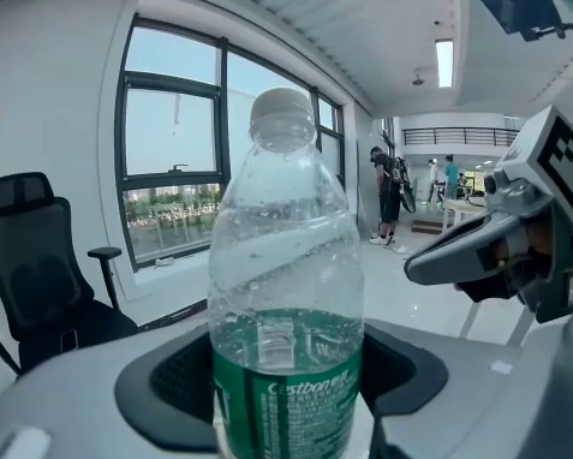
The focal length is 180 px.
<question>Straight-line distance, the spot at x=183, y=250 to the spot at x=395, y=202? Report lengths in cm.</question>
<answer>277.8</answer>
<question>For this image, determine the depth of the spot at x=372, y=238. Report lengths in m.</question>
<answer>2.803</answer>
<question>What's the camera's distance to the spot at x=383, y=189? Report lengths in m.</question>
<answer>2.525</answer>
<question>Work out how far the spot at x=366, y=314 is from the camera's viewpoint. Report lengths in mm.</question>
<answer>1187</answer>
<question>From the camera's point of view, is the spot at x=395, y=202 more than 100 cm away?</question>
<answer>yes</answer>
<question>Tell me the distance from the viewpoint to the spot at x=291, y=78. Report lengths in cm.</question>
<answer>218.8</answer>
